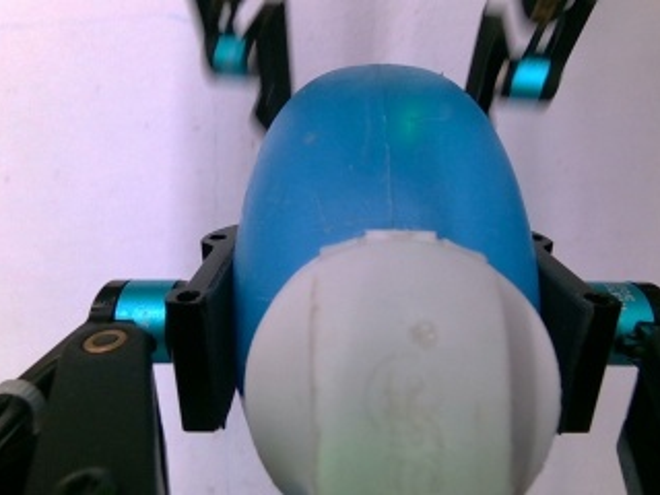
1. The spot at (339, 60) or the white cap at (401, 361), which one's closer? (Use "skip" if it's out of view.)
The white cap at (401, 361).
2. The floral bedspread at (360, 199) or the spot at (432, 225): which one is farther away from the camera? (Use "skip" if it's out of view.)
skip
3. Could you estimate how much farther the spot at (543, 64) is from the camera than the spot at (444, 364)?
Approx. 7.7 cm.
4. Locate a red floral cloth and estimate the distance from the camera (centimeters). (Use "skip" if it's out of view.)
skip
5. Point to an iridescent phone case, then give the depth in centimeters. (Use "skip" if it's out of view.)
skip
